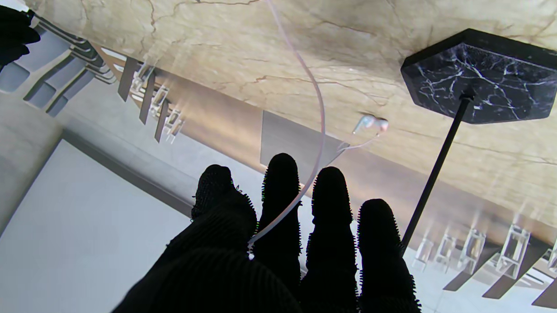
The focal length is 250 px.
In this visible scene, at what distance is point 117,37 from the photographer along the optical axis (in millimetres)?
556

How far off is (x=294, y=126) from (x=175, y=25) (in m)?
0.304

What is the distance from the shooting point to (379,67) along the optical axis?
22.7 cm

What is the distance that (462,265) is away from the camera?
0.470 m

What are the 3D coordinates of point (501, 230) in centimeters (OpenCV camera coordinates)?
(43.4, 14.4, 48.2)

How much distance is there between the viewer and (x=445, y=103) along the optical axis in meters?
0.203

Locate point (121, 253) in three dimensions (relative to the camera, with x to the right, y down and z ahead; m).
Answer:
(-0.388, 0.239, 0.589)

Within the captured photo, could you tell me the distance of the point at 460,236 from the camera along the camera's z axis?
0.482 meters

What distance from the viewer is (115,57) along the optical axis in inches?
30.44

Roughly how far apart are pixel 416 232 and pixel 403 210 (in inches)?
1.90

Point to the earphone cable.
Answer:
(323, 124)

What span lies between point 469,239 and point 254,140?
19.08 inches

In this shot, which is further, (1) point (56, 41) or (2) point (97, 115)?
(1) point (56, 41)

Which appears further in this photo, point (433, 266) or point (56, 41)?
point (56, 41)

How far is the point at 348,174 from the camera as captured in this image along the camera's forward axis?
53.0 centimetres

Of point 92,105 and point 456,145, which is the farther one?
point 92,105

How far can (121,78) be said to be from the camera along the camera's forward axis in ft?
2.431

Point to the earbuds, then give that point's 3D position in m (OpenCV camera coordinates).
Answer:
(370, 124), at (0.128, -0.045, 0.352)

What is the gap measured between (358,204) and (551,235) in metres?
0.371
